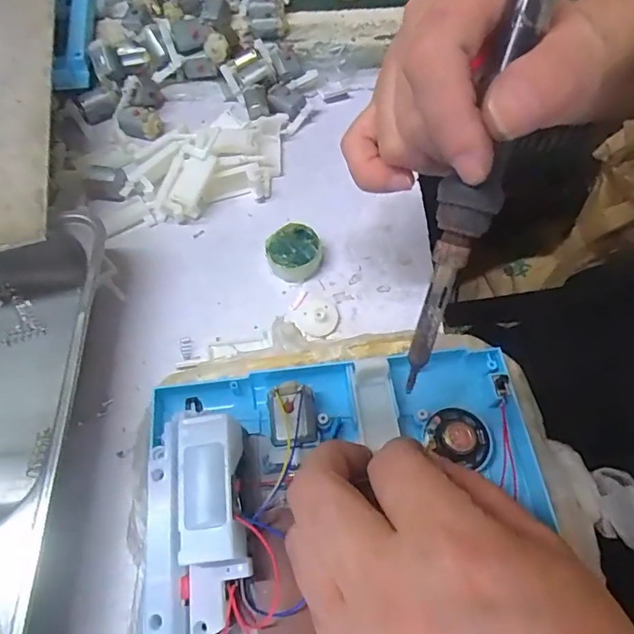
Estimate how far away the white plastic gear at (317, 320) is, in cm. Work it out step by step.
Edge pixels: (295, 317), (340, 317)
Real span ≈ 2.6 cm
Span in pixels = 340 - 295 = 45 px
Focal length ≈ 490 px
Depth = focal length × real span / span in pixels = 490 × 2.6 / 45 = 28.3 cm
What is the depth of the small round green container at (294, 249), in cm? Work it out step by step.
Edge pixels: (294, 222), (294, 283)
Real span ≈ 3.7 cm
Span in pixels = 283 - 222 = 61 px
Depth = focal length × real span / span in pixels = 490 × 3.7 / 61 = 29.7 cm
